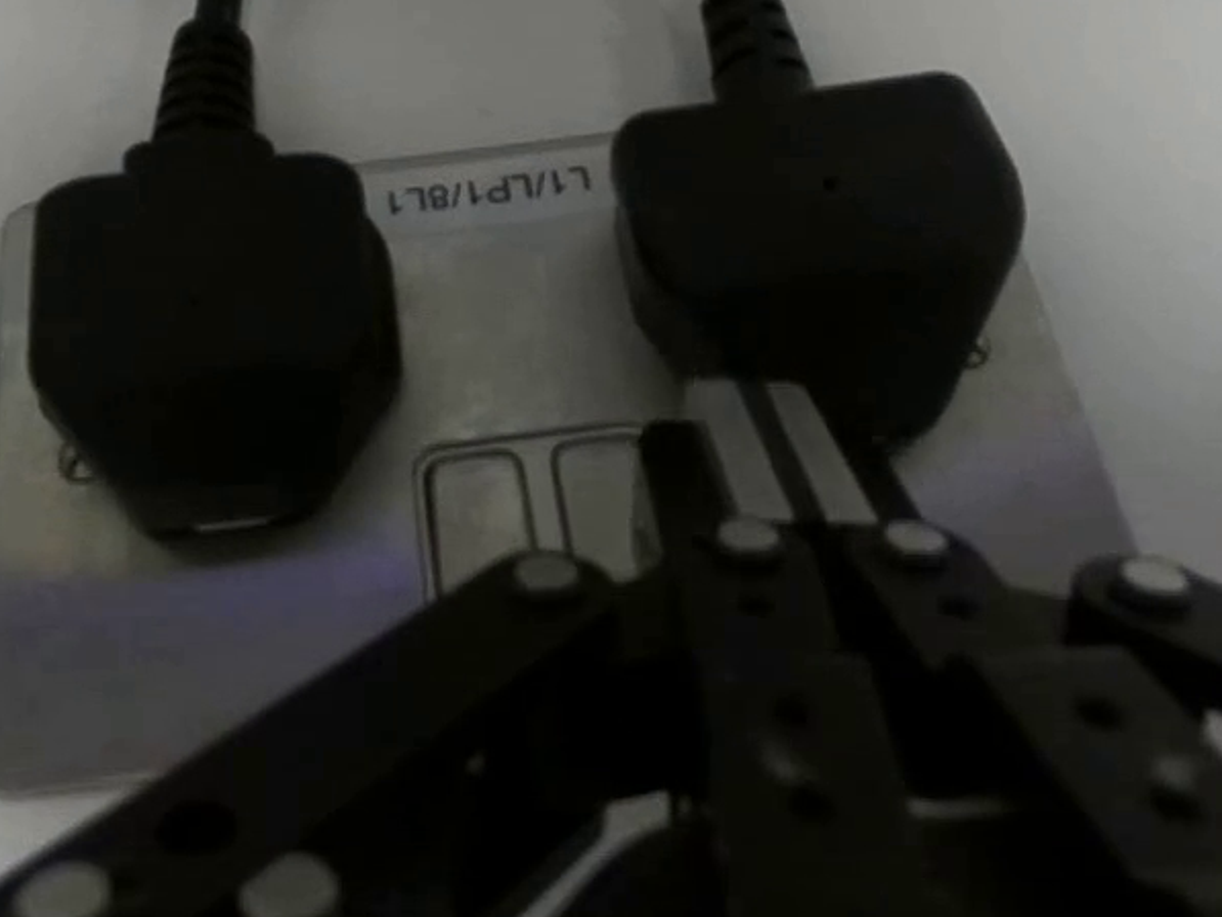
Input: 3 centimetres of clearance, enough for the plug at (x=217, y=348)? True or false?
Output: False.
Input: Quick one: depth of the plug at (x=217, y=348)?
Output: It's roughly 0.171 metres from the lens.
